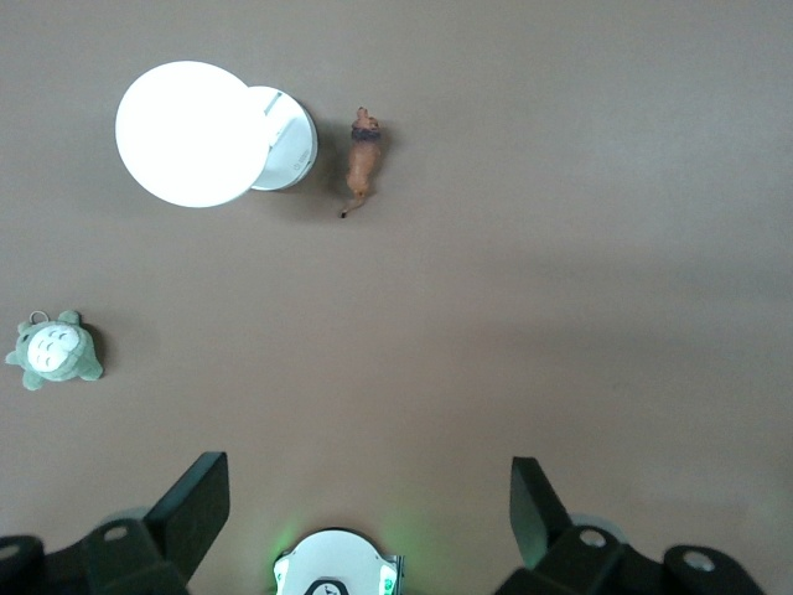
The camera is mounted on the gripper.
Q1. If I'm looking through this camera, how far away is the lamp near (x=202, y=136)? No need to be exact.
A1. 38 centimeters

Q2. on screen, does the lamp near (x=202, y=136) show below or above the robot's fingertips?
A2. above

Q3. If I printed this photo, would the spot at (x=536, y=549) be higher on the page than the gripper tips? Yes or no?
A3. no

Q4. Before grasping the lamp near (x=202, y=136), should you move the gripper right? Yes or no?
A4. no

